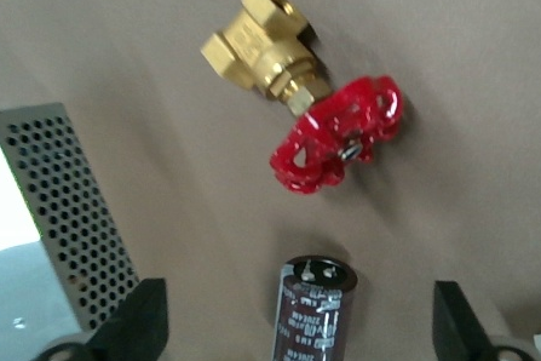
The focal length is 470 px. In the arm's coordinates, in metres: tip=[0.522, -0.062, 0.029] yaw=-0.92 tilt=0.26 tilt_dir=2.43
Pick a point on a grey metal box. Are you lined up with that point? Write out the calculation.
Grey metal box: pixel (24, 211)
Going straight down, the gripper lands at: (309, 292)
Offset right in the picture ≈ -0.117 m
Offset up in the picture ≈ 0.028 m
Picture right, in the arm's axes = (cos(yaw), sin(yaw)) = (cos(-0.92), sin(-0.92)) = (0.606, -0.796)
Picture up, in the arm's axes = (-sin(yaw), cos(yaw)) = (0.796, 0.606)
Move = offset right * picture right + offset up * picture up = -0.117 * (0.606, -0.796) + 0.028 * (0.796, 0.606) = (-0.049, 0.110) m
New position = tip + move = (0.522, -0.062) + (-0.049, 0.110) = (0.473, 0.048) m
Length of the move = sqrt((-0.049)^2 + 0.110^2) = 0.120 m
Lined up (within 0.02 m)? 0.120 >= 0.02, so no
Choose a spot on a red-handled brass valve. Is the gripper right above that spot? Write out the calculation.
Red-handled brass valve: pixel (300, 95)
Going straight down, the gripper lands at: (309, 292)
Offset right in the picture ≈ -0.001 m
Offset up in the picture ≈ 0.073 m
Picture right, in the arm's axes = (cos(yaw), sin(yaw)) = (cos(-0.92), sin(-0.92)) = (0.606, -0.796)
Picture up, in the arm's axes = (-sin(yaw), cos(yaw)) = (0.796, 0.606)
Move = offset right * picture right + offset up * picture up = -0.001 * (0.606, -0.796) + 0.073 * (0.796, 0.606) = (0.058, 0.045) m
New position = tip + move = (0.522, -0.062) + (0.058, 0.045) = (0.580, -0.017) m
Length of the move = sqrt(0.058^2 + 0.045^2) = 0.073 m
Lined up (within 0.02 m)? 0.073 >= 0.02, so no
